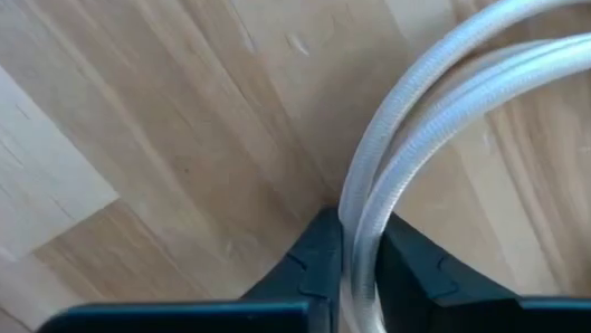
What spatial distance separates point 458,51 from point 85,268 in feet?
0.38

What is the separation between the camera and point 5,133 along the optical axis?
0.09 meters

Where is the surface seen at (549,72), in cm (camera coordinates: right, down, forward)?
(5.8, -2.1, 7.7)

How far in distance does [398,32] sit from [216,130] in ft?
0.17

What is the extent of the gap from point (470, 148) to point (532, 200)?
3.3cm

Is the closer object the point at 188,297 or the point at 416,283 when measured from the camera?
the point at 416,283

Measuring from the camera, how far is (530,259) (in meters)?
0.12

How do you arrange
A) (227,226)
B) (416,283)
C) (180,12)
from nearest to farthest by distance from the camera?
(416,283) → (180,12) → (227,226)

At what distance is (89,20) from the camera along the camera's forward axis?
83 mm

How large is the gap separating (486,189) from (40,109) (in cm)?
12.4

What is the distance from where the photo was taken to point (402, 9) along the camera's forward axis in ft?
0.29

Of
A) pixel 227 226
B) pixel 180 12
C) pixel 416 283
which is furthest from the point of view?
pixel 227 226

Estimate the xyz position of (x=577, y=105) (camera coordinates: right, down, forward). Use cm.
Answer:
(8.6, -1.9, 10.2)

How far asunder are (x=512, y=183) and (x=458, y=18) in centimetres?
5.5

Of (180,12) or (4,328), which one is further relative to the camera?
(4,328)

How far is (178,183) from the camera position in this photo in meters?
0.10

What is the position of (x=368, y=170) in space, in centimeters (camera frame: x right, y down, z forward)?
(1.8, 0.1, 8.8)

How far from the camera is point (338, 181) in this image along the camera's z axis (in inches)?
4.09

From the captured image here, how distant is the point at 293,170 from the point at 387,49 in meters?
0.04

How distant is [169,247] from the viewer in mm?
106

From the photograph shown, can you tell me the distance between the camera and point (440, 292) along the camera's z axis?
2.32 inches

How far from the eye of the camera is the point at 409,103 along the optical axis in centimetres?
8.6

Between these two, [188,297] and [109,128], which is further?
[188,297]
